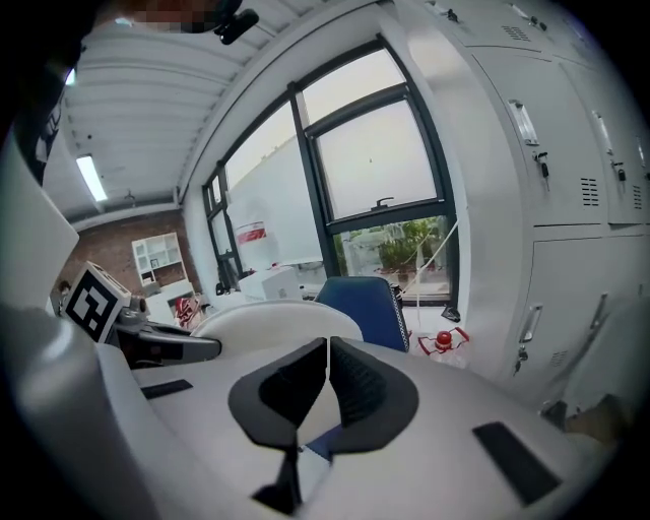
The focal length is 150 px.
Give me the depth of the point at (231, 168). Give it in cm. 195.4 cm.
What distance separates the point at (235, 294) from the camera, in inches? 97.5 in.
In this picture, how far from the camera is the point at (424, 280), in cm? 106.2 cm.
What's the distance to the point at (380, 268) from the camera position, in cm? 121.3 cm.
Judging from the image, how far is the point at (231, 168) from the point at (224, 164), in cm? 25.9 cm.
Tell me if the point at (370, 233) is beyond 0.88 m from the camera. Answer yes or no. Yes.
